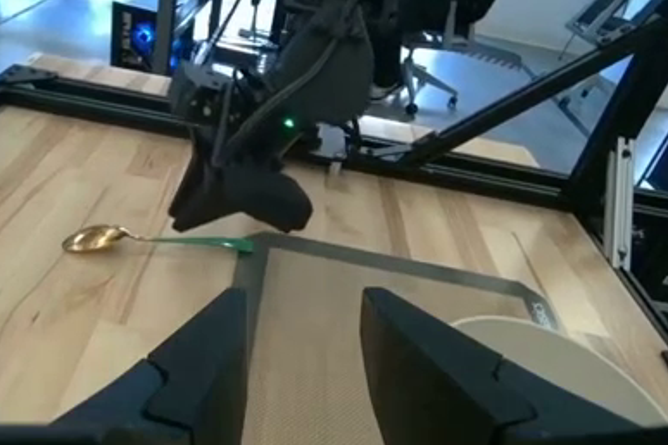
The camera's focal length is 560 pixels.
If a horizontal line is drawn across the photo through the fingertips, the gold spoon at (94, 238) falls above it.
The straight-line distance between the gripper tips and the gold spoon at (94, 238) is 0.42 metres.
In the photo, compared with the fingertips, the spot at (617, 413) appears lower.
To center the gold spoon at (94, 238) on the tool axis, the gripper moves 0.16 metres left and 0.13 metres down.
